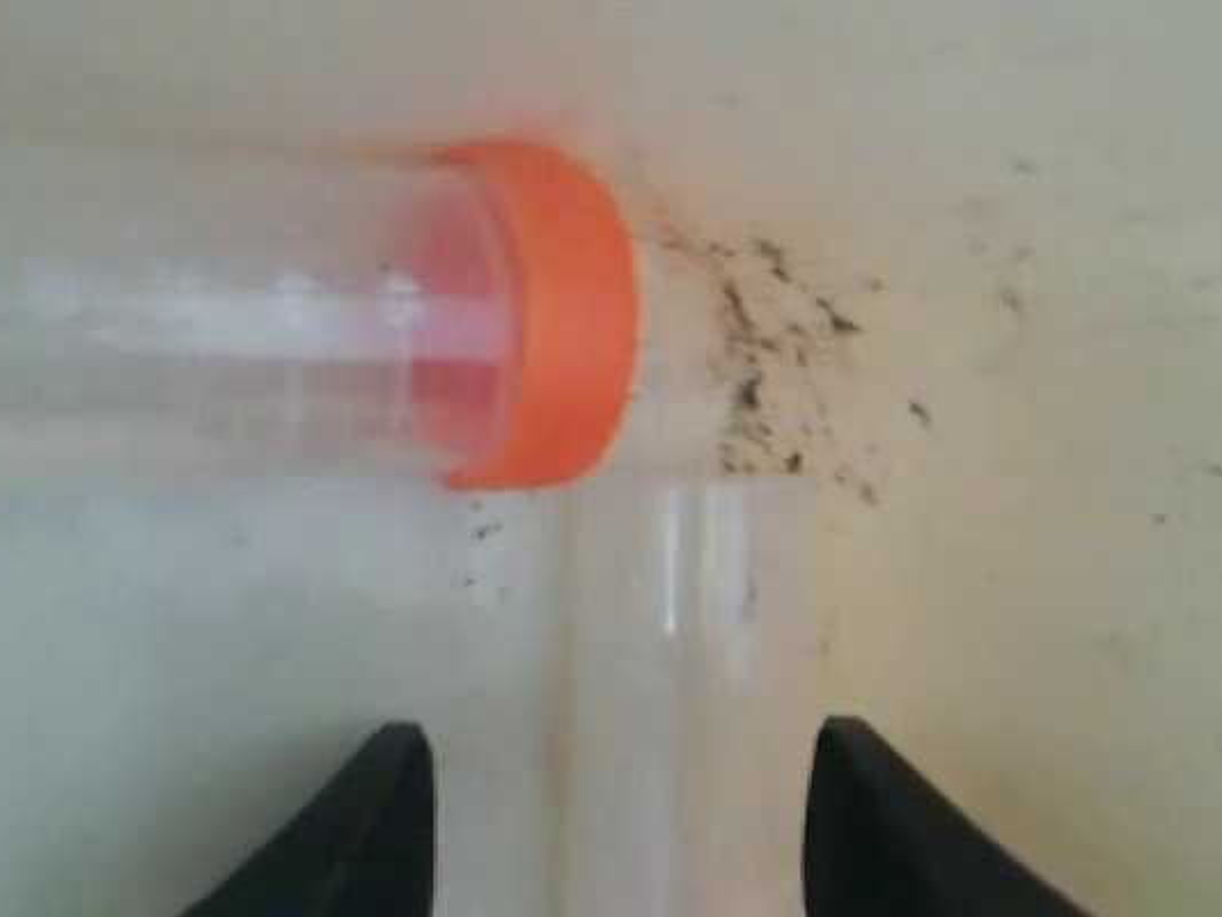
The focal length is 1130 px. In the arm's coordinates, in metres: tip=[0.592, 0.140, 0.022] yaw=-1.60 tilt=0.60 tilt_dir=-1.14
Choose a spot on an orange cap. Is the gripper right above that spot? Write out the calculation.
Orange cap: pixel (574, 280)
Going straight down, the gripper lands at: (556, 761)
Error right in the picture ≈ -0.010 m
Error up in the picture ≈ 0.054 m
Picture right, in the arm's axes = (cos(yaw), sin(yaw)) = (cos(-1.60), sin(-1.60)) = (-0.029, -1.000)
Picture up, in the arm's axes = (-sin(yaw), cos(yaw)) = (1.000, -0.029)
Move = error right · picture right + error up · picture up = -0.010 · (-0.029, -1.000) + 0.054 · (1.000, -0.029) = (0.054, 0.008) m
Goal = tip + move = (0.592, 0.140) + (0.054, 0.008) = (0.646, 0.148) m
Distance to move = √(0.054² + 0.008²) = 0.055 m
Lined up (within 0.02 m)? 0.055 ≥ 0.02, so no
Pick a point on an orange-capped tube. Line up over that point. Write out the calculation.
Orange-capped tube: pixel (115, 310)
Going straight down, the gripper lands at: (556, 761)
Error right in the picture ≈ -0.048 m
Error up in the picture ≈ 0.049 m
Picture right, in the arm's axes = (cos(yaw), sin(yaw)) = (cos(-1.60), sin(-1.60)) = (-0.029, -1.000)
Picture up, in the arm's axes = (-sin(yaw), cos(yaw)) = (1.000, -0.029)
Move = error right · picture right + error up · picture up = -0.048 · (-0.029, -1.000) + 0.049 · (1.000, -0.029) = (0.050, 0.047) m
Goal = tip + move = (0.592, 0.140) + (0.050, 0.047) = (0.642, 0.187) m
Distance to move = √(0.050² + 0.047²) = 0.069 m
Already lined up (within 0.02 m)? 0.069 ≥ 0.02, so no
